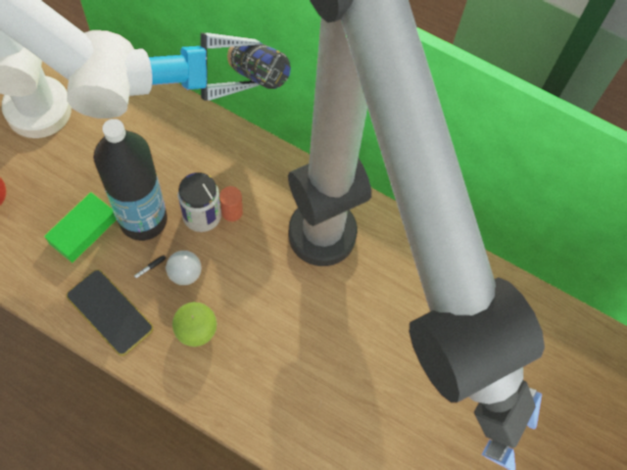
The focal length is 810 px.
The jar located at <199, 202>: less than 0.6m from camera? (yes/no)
No

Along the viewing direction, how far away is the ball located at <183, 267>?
In camera coordinates, the ball located at <183, 267> has a depth of 1.37m.

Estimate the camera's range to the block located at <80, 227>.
Measured from the camera, the block located at <80, 227> is 1.42m away.

